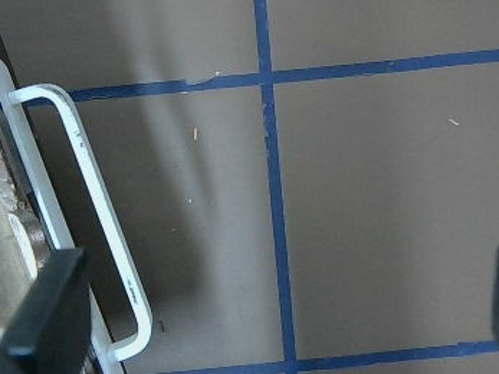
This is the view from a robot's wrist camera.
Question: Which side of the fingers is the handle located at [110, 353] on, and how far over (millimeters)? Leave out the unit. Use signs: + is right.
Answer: -93

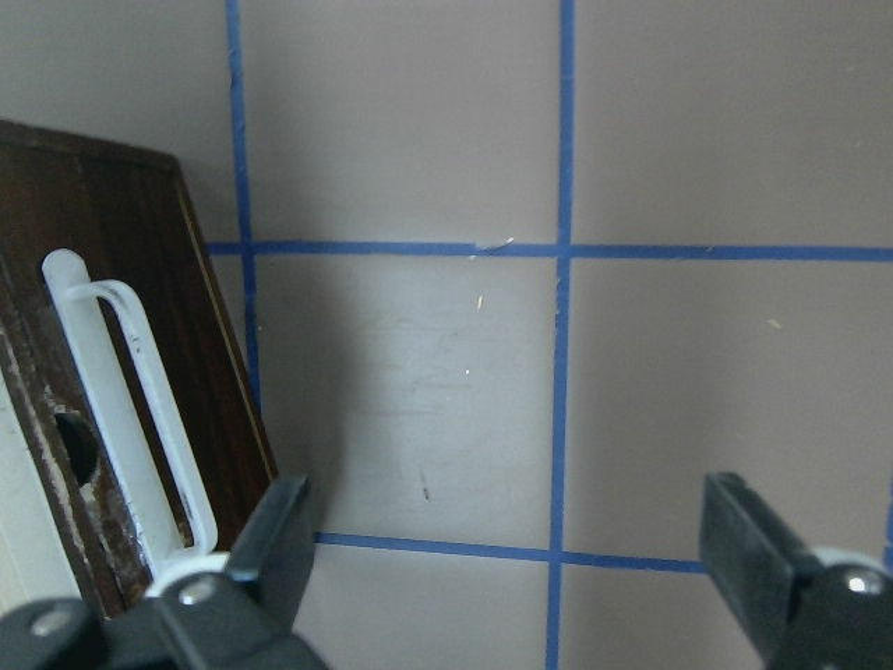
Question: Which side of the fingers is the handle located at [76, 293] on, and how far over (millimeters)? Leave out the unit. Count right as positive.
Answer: -215

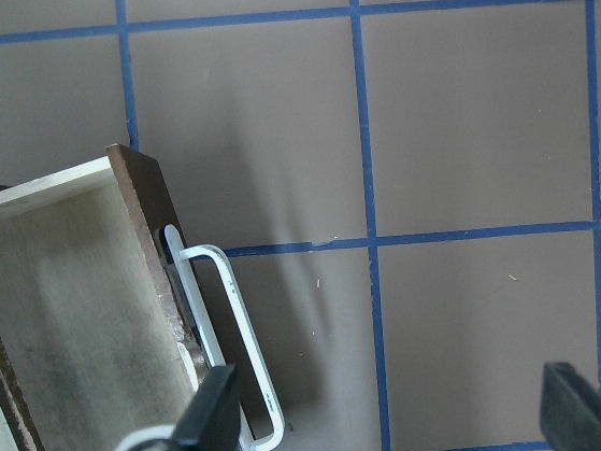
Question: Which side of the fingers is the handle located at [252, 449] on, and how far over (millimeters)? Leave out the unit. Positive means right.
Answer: -94

